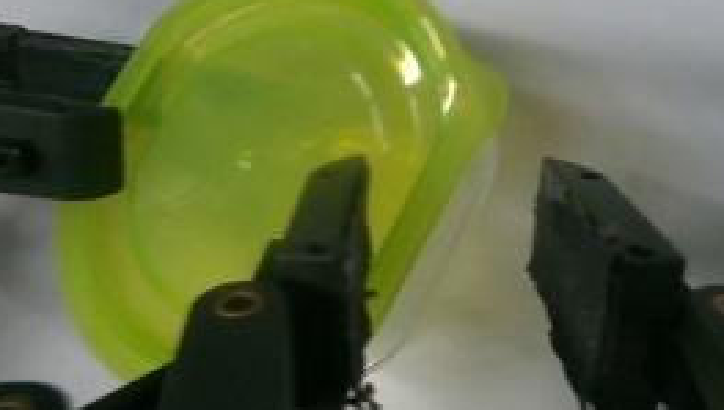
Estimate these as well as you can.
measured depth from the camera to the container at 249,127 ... 14cm
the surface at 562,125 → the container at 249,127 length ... 9cm
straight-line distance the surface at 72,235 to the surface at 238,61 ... 5cm
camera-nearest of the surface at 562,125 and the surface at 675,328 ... the surface at 675,328
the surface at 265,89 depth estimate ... 14cm
